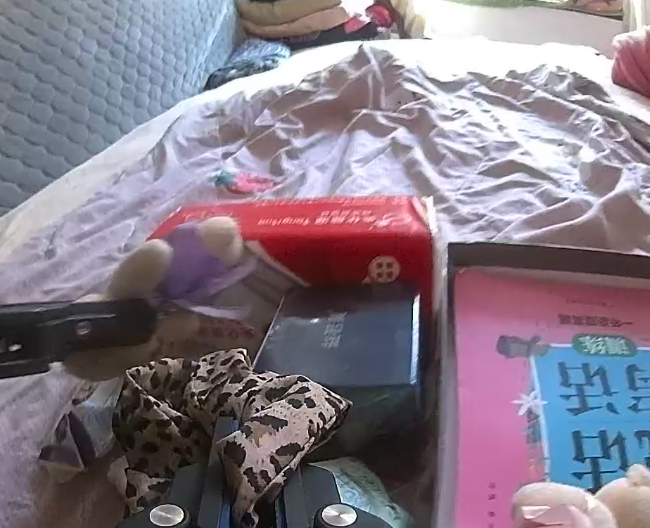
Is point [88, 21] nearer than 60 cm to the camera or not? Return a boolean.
False
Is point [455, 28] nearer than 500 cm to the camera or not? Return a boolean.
True
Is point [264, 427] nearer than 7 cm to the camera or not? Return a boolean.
False
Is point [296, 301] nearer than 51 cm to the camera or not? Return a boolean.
True
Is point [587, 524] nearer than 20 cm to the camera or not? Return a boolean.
True
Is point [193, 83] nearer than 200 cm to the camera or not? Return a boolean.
True
